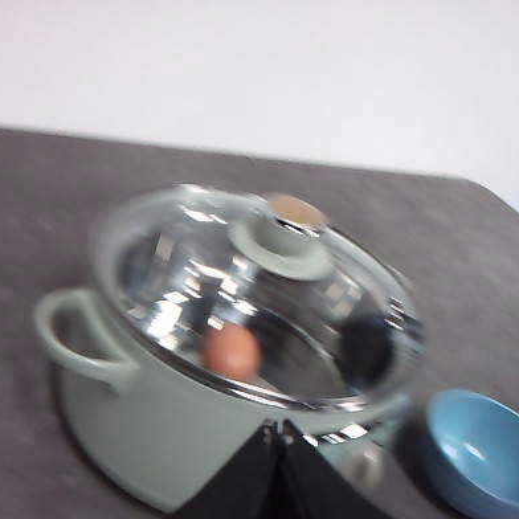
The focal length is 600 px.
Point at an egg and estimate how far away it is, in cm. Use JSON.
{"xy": [231, 350], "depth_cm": 42.9}
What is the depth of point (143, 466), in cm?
36.4
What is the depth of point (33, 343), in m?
0.488
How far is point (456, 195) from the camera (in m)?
1.116
